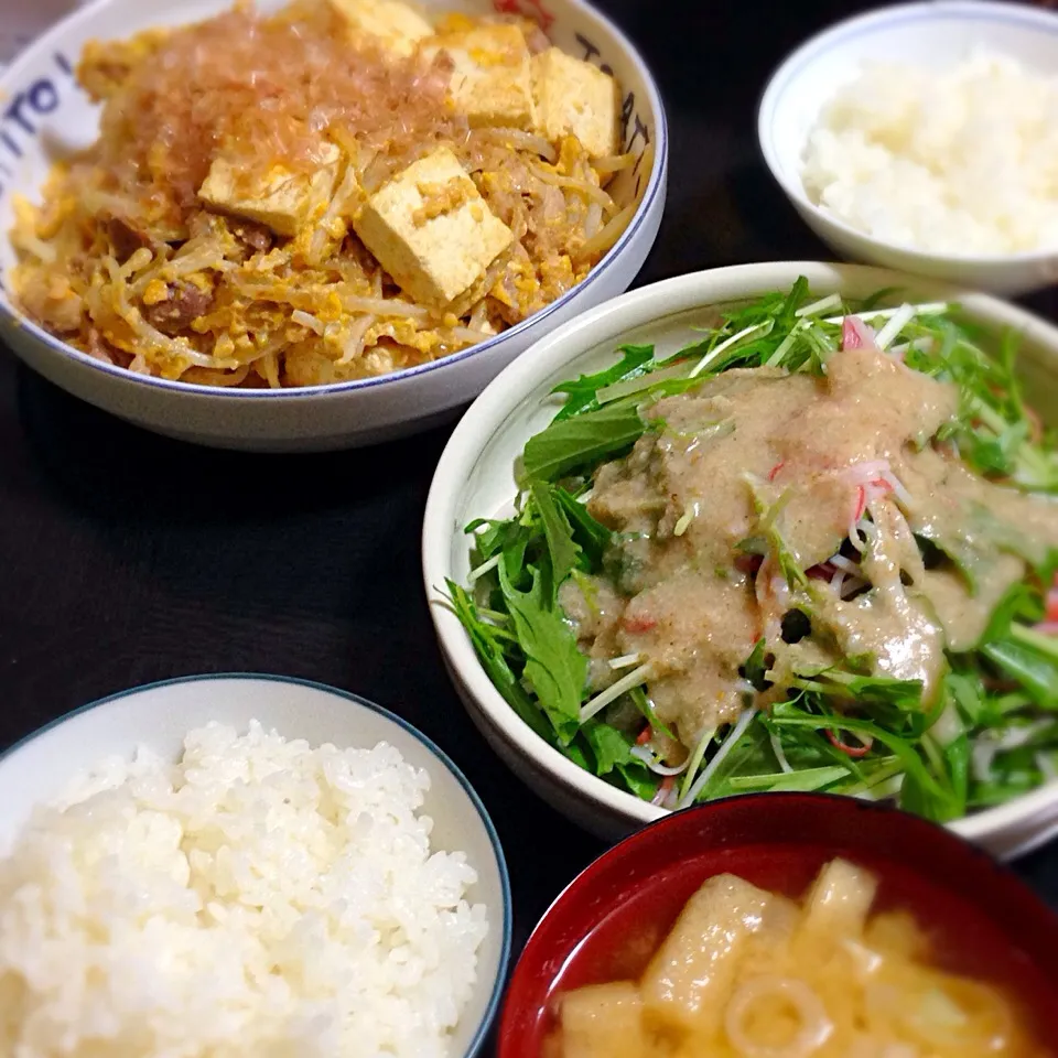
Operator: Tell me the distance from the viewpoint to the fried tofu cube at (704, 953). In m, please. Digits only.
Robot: 0.312
